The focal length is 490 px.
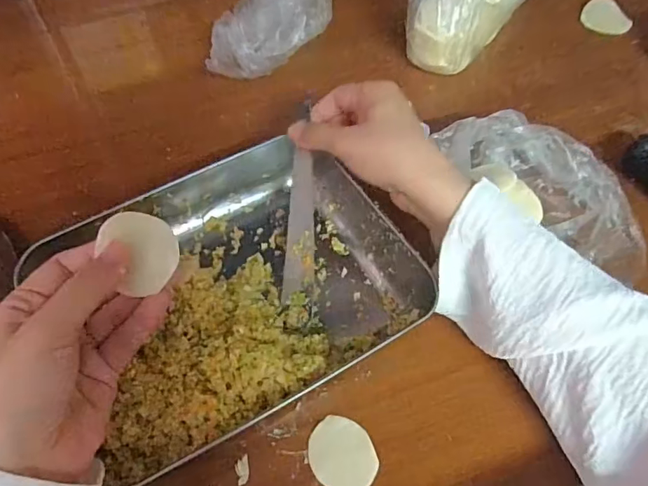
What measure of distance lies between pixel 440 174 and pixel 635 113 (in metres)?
0.304

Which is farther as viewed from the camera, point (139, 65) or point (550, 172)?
point (139, 65)

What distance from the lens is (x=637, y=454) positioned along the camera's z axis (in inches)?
10.93

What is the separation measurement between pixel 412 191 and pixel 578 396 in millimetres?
159

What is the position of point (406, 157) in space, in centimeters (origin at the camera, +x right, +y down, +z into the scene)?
(5.3, -5.5, 32.9)

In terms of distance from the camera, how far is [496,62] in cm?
54.7

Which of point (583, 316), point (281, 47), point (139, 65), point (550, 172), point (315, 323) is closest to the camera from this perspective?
point (583, 316)

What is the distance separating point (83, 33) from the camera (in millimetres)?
795

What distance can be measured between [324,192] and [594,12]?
0.422 meters

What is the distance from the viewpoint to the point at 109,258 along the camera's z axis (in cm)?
25.6

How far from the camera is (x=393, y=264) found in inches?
14.73

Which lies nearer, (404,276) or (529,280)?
(529,280)

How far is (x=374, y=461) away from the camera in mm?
311

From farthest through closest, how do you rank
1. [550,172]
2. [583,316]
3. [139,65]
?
[139,65], [550,172], [583,316]

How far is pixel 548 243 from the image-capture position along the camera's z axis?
0.995 ft

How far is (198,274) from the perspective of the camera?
33.9cm

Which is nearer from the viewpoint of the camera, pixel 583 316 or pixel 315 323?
pixel 583 316

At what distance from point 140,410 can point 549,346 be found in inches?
9.77

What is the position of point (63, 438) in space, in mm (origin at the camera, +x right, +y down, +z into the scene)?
(-127, 96, 224)

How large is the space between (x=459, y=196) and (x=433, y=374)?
4.96 inches

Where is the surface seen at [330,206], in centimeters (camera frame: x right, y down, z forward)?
(0.4, -3.0, 41.4)

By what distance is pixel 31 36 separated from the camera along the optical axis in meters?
0.751

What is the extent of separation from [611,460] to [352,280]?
19.9 centimetres
